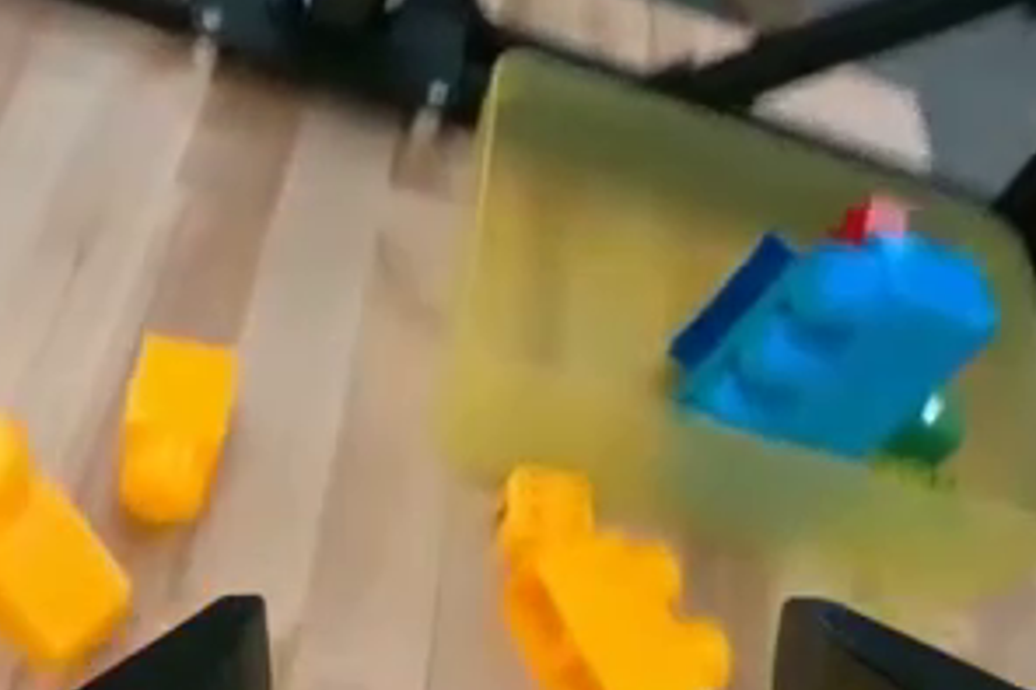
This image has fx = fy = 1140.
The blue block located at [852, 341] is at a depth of 36 centimetres.
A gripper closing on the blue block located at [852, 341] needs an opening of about 8 centimetres.
